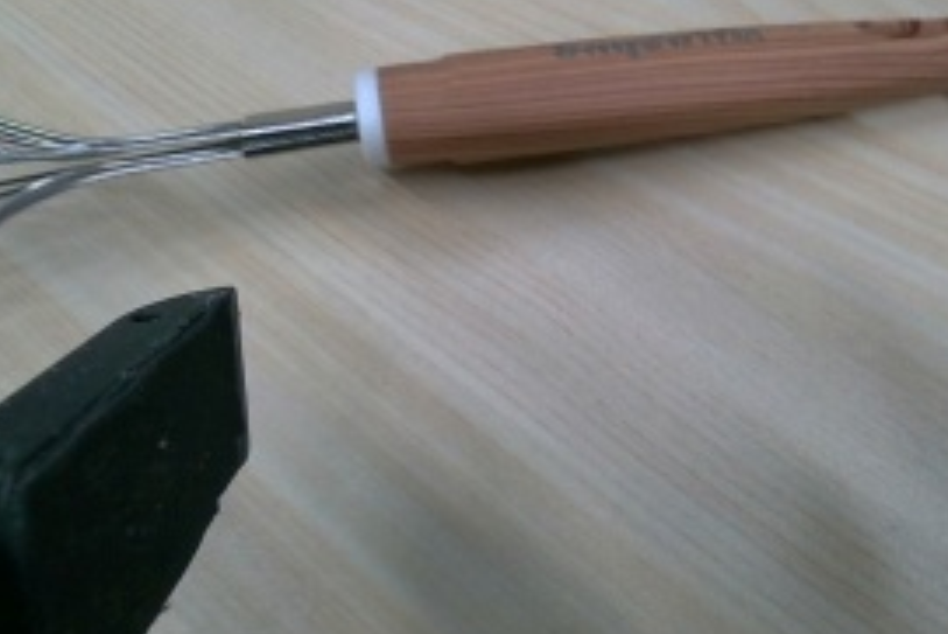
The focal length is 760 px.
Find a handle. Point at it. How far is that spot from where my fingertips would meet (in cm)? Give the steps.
Where the fingertips would meet: pixel (590, 300), depth ≈ 11.2 cm
Handle: pixel (589, 92), depth ≈ 13.3 cm
Forward = object depth - fingertip depth = 13.3 - 11.2 = 2.1 cm
Right of the fingertips ≈ 0.1 cm
Down from the fingertips ≈ -3.5 cm
Straight-line distance = √(forward² + right² + down²) = √(2.1² + 0.1² + (-3.5)²) = 4.1 cm
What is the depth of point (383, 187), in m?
0.147
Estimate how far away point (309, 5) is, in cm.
17.3
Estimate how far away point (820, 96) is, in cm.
14.1
